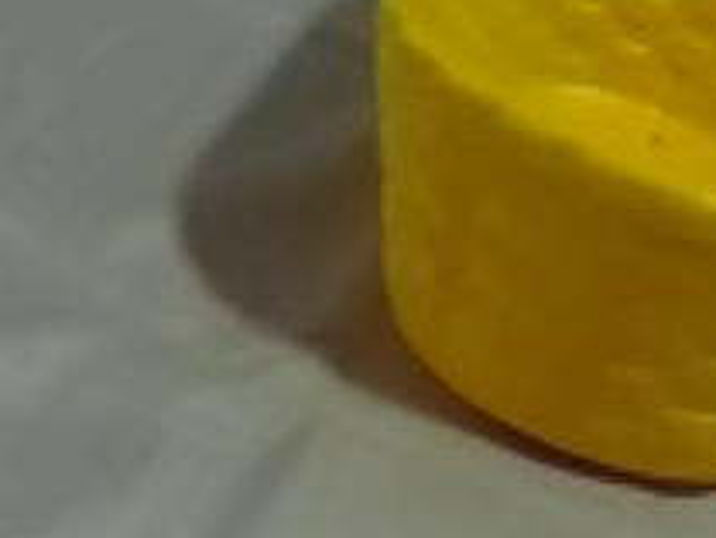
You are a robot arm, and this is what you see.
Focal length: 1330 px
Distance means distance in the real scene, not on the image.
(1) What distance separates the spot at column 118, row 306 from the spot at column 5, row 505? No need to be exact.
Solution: 8 cm
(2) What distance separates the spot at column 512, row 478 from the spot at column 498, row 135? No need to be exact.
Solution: 10 cm
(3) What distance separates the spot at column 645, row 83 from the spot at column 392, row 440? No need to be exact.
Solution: 22 cm
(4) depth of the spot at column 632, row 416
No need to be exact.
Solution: 36 cm
